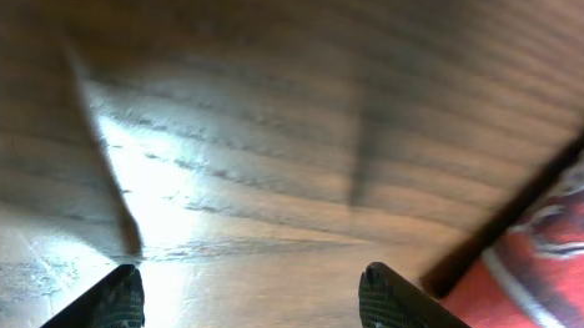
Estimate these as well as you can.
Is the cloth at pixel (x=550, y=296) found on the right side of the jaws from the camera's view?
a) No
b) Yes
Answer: b) Yes
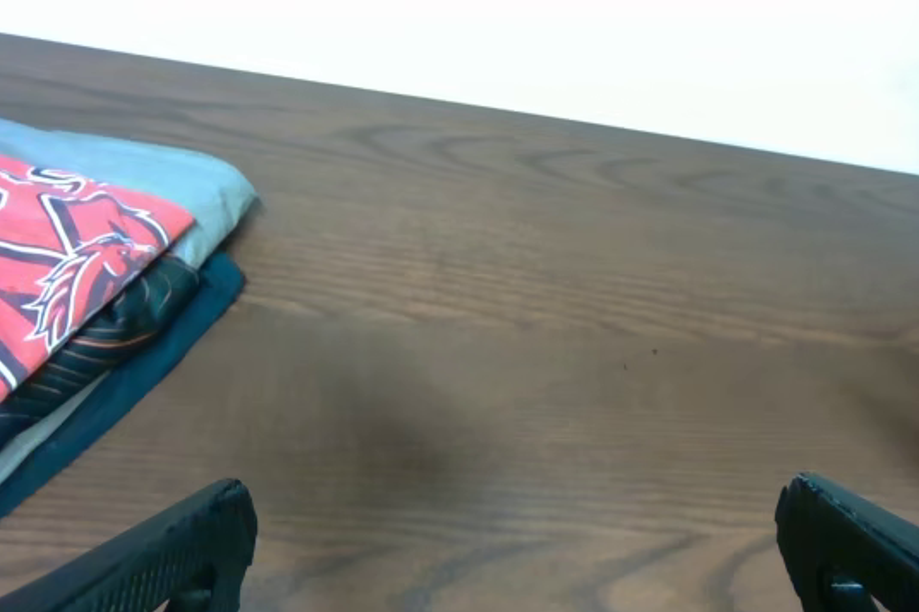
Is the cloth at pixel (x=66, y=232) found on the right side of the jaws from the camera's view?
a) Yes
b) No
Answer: b) No
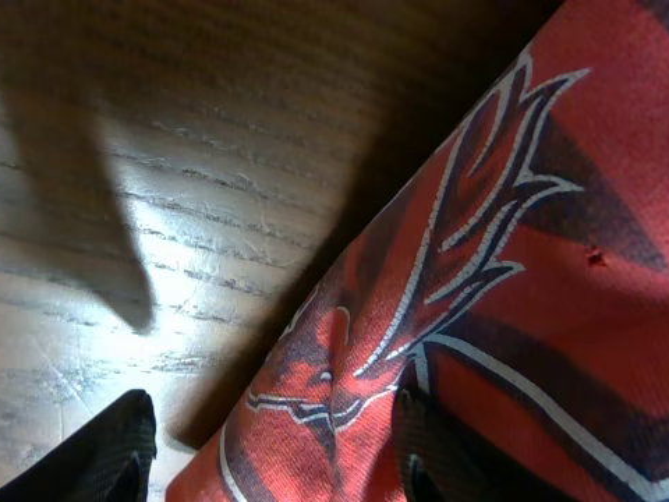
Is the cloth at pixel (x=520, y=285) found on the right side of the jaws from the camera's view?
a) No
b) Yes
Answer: b) Yes
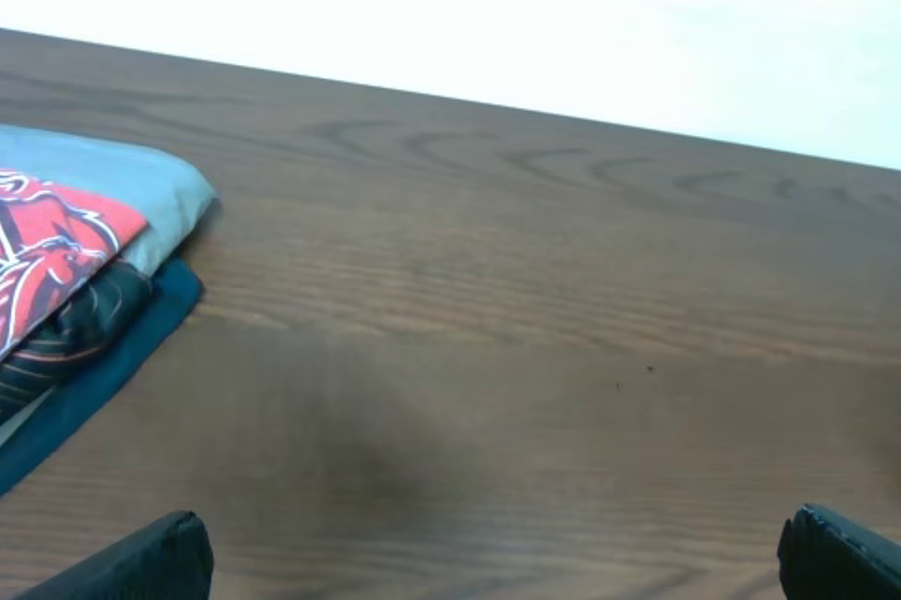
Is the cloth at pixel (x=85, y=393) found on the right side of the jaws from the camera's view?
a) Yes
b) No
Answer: b) No
